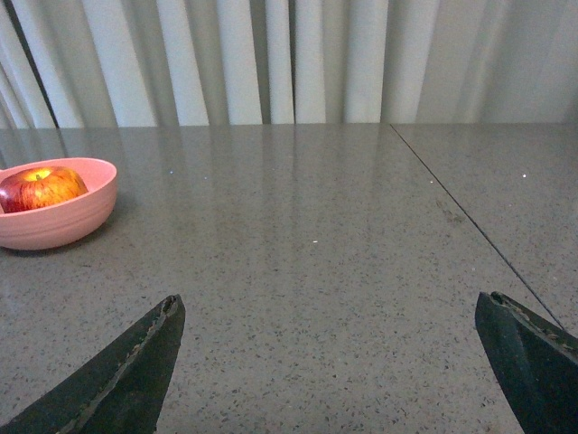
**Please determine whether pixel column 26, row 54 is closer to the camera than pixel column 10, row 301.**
no

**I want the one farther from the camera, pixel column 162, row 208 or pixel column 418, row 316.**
pixel column 162, row 208

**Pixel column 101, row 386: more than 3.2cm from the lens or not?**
yes

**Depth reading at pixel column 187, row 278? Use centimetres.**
around 30.3cm

